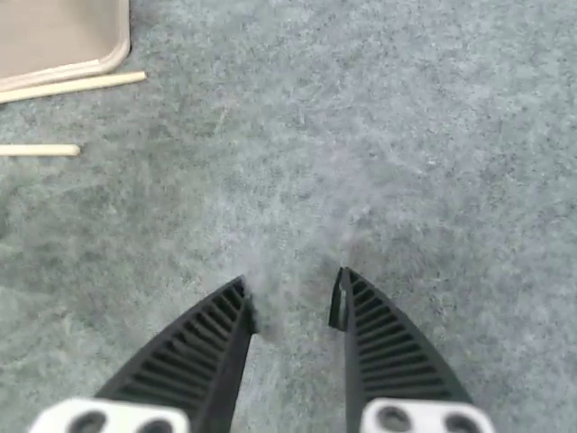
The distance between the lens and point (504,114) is 21.0 cm.
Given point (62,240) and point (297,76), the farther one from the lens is point (297,76).
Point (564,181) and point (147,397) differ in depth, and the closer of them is point (147,397).
